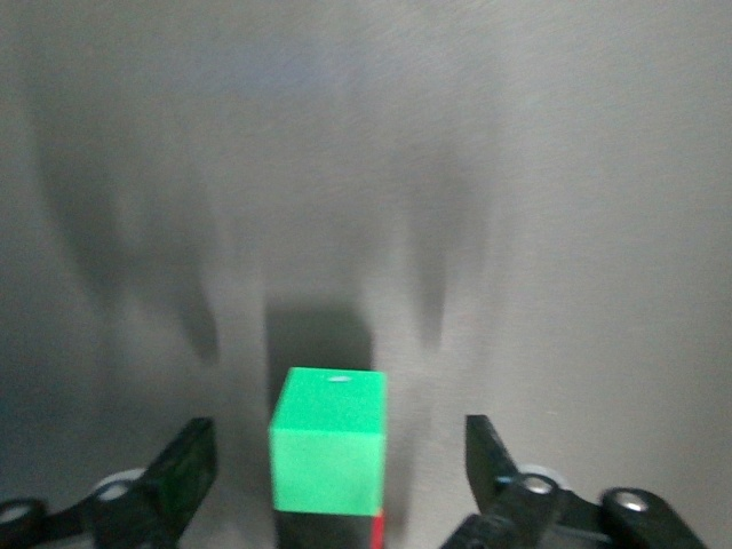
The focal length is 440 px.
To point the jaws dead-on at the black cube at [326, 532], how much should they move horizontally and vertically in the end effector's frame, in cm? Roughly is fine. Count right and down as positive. (-1, 6)
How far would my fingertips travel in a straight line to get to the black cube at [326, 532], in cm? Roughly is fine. 7
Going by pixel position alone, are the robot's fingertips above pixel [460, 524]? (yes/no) yes
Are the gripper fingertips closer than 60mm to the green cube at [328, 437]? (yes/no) yes
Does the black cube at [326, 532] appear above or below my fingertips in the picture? below
